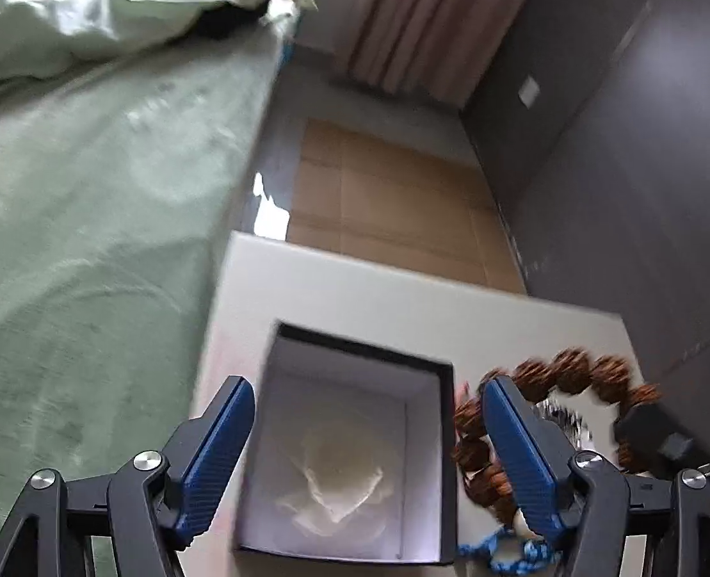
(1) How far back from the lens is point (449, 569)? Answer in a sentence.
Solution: The camera sees point (449, 569) at a depth of 0.192 meters.
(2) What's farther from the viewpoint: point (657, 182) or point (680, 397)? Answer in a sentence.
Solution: Between point (680, 397) and point (657, 182), the one that lies farther from the camera is point (657, 182).
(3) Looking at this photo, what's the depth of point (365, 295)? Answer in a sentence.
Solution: From the look of it, point (365, 295) is 0.297 meters from the camera.
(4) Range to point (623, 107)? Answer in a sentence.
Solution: Looking through the camera, point (623, 107) is about 0.734 meters away.
